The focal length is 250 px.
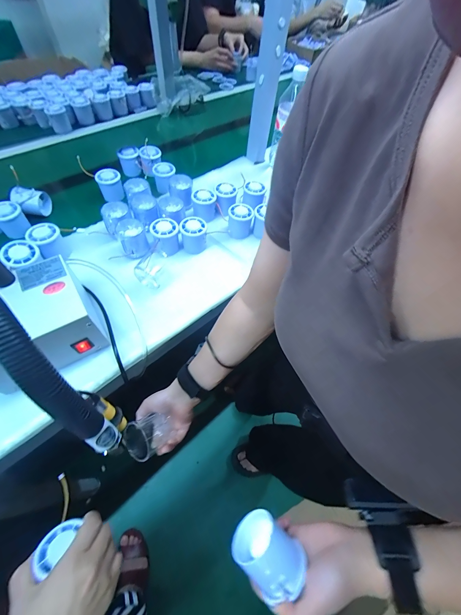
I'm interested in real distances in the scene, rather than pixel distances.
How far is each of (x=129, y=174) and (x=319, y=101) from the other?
694 mm

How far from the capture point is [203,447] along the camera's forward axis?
1.021 metres

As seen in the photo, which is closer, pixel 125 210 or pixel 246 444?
pixel 125 210

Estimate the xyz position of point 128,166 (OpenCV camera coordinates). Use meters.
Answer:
(-0.276, -0.382, 0.684)

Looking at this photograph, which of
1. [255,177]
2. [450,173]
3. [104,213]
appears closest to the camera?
[450,173]

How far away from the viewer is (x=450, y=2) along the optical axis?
0.510 metres

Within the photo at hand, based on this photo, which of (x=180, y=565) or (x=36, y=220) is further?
(x=180, y=565)

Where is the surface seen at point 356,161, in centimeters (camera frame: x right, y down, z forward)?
(7.5, -8.7, 15.1)

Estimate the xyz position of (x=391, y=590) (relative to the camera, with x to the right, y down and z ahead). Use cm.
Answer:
(14.0, 24.6, 22.0)

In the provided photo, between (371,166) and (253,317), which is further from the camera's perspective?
(253,317)

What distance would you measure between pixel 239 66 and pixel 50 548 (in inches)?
68.95

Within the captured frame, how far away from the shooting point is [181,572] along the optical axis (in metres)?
0.833

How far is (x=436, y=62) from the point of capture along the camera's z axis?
117 mm

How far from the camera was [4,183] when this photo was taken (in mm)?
808

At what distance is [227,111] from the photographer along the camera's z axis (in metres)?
1.049

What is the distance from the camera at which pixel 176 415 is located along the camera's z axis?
41.5 centimetres

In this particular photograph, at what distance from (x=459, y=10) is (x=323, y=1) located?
189.9 centimetres

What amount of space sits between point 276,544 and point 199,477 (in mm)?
841

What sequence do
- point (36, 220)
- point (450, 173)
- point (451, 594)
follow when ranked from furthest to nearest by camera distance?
point (36, 220) > point (451, 594) > point (450, 173)

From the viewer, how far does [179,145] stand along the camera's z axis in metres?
0.864

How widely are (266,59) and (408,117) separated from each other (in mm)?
652

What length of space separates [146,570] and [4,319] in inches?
41.21

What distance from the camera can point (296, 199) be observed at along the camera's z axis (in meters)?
0.182
